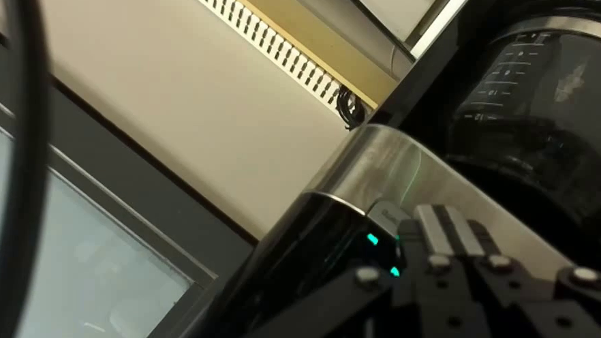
The image puts the outermost visible button at (x=387, y=215) at a depth of 202 mm.
From the viewpoint, pixel (x=262, y=210) is farther than pixel (x=332, y=250) by approximately 397 mm.
The depth of the carafe at (x=564, y=104) is 274 mm.
Looking at pixel (x=498, y=58) and pixel (x=70, y=189), the one further back is pixel (x=70, y=189).
The distance from the camera to pixel (x=149, y=98) is 627 mm.
